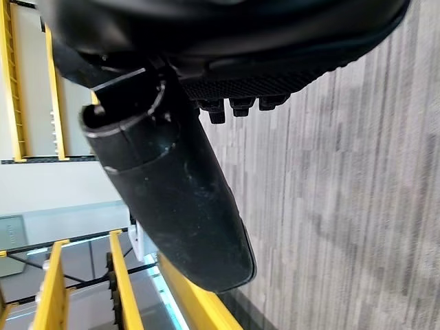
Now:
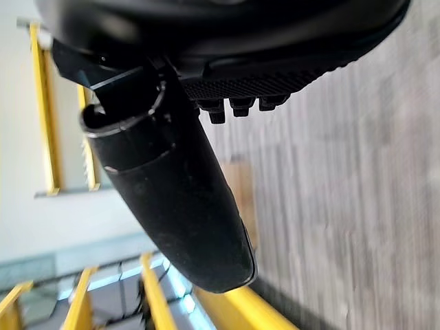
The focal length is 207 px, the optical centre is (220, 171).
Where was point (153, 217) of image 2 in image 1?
on the gripper
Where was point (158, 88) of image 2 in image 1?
on the gripper
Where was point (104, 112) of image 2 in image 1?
on the gripper
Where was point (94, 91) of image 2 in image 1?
on the gripper
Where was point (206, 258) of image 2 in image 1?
on the gripper
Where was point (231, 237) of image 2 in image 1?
on the gripper
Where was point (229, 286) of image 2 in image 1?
on the gripper
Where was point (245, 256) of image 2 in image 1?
on the gripper
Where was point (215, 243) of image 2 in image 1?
on the gripper
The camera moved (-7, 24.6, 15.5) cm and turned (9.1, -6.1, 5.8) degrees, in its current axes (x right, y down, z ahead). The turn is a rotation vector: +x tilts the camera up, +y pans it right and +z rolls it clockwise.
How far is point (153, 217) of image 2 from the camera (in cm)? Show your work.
In image 1: it moves with the camera, so can't triangulate
Depth: about 7.1 cm
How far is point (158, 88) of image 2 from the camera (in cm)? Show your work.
In image 1: it moves with the camera, so can't triangulate
Depth: about 5.8 cm
